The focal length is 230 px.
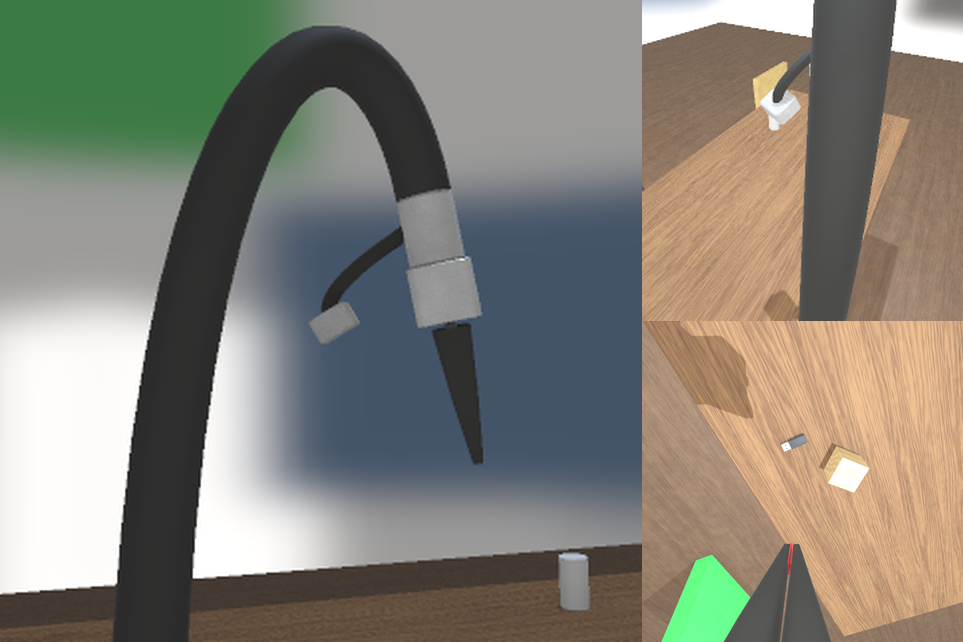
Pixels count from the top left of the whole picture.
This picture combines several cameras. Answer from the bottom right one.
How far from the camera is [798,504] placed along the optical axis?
416mm

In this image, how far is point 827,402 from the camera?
1.087 feet

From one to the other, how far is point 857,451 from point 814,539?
19.9cm

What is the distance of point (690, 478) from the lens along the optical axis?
137.2 centimetres

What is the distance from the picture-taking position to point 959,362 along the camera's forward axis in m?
0.316

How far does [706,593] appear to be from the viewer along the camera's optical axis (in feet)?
4.861

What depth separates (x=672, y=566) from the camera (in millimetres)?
1722

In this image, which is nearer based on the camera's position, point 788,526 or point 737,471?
point 788,526

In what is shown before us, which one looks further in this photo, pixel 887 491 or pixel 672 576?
pixel 672 576

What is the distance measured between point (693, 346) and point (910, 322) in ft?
0.894

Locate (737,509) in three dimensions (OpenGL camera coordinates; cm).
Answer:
(-42.6, -18.6, -150.7)

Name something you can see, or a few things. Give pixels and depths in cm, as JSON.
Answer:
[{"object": "block", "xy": [845, 469], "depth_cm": 33.6}, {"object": "plug", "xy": [794, 442], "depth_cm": 35.0}]

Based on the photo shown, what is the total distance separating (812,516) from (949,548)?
1.047 ft

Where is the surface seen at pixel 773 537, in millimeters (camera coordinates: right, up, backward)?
(-211, -399, -1645)

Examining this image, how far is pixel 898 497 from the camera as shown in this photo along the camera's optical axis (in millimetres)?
423

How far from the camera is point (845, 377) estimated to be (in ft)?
1.036

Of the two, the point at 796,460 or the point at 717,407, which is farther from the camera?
the point at 796,460

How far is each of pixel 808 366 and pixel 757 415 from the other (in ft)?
0.319
